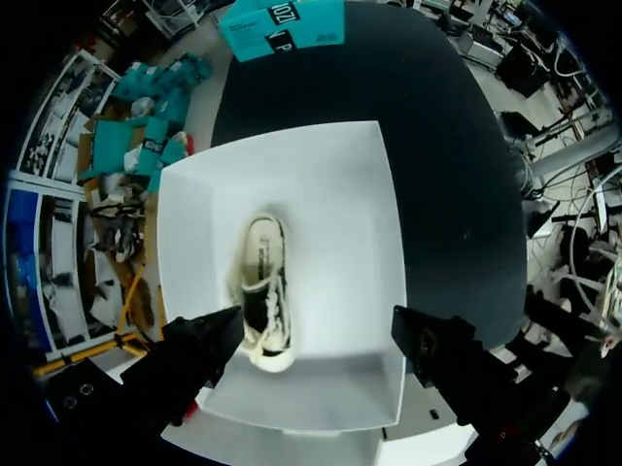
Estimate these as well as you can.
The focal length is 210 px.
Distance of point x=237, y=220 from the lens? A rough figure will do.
Approximately 346 millimetres
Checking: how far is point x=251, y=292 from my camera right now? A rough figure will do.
Approximately 268 millimetres
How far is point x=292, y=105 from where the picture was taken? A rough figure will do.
Approximately 352 millimetres
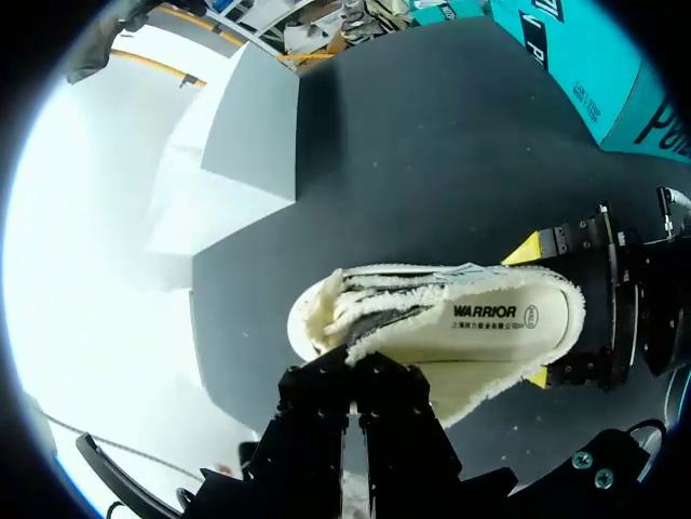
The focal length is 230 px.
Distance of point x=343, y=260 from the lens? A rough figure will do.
Approximately 248 millimetres
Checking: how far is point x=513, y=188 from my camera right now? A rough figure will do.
Approximately 162 millimetres
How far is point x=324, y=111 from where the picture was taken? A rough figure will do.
Approximately 284 millimetres
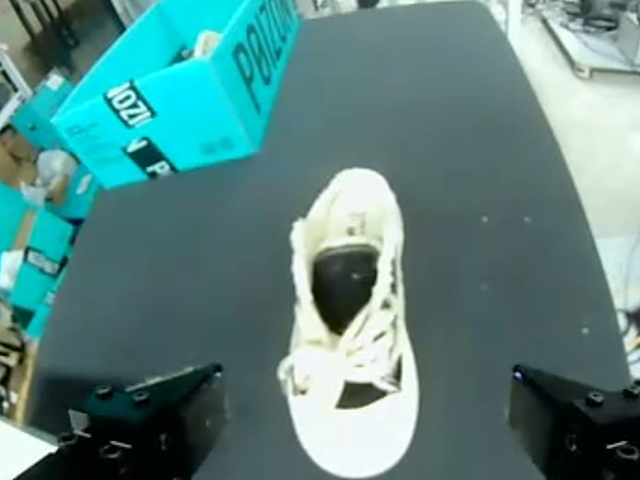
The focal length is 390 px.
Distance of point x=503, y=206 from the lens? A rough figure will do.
Approximately 360 millimetres
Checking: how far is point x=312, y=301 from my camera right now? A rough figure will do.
Approximately 268 millimetres
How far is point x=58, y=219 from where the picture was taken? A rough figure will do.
Approximately 1184 millimetres
